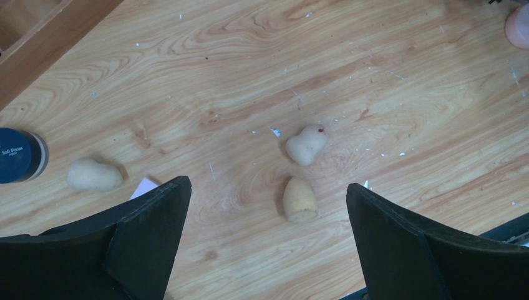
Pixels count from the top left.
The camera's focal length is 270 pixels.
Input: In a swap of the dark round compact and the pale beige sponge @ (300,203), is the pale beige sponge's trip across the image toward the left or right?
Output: left
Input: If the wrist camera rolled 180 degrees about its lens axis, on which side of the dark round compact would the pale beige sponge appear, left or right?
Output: left
